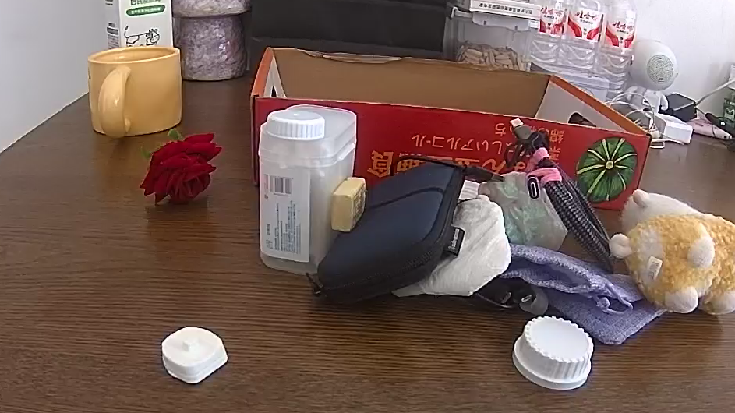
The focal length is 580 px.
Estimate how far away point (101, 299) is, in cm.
30.8
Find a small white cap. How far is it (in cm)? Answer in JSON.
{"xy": [553, 350], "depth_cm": 25.6}
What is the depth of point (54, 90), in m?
0.883
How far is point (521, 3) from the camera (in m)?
0.628
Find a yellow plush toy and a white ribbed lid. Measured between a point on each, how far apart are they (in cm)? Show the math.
Yellow plush toy: pixel (687, 259), depth ≈ 27.6 cm
White ribbed lid: pixel (298, 121), depth ≈ 28.1 cm
Offset in the image plane ≈ 23.0 cm
Depth offset = 28.1 - 27.6 = 0.5 cm
Straight-line distance = √(offset in the image plane² + depth offset²) = √(23.0² + 0.5²) = 23.0 cm
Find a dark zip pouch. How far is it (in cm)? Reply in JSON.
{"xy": [401, 238], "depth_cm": 28.6}
